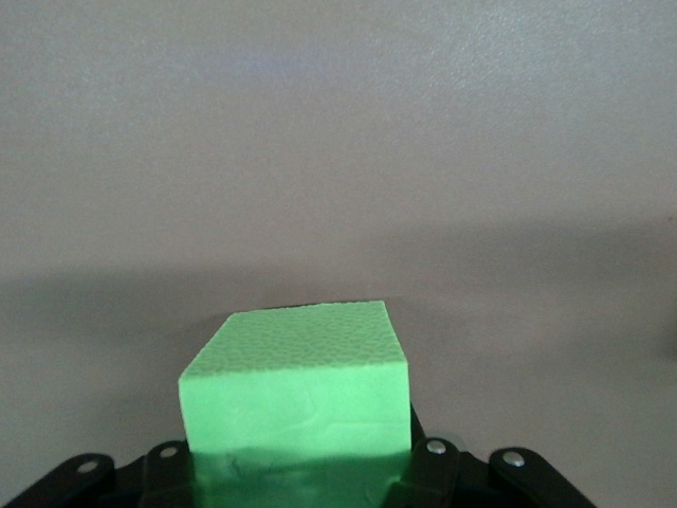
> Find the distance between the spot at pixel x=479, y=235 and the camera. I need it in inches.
approx. 6.7 inches
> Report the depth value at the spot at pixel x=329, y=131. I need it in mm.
approx. 160 millimetres
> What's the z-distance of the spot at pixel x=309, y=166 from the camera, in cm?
approx. 16.3 centimetres
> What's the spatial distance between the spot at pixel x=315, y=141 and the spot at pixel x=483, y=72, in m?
approx. 0.071 metres
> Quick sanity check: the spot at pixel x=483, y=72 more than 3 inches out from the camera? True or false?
true
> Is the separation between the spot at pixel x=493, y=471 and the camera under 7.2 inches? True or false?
true
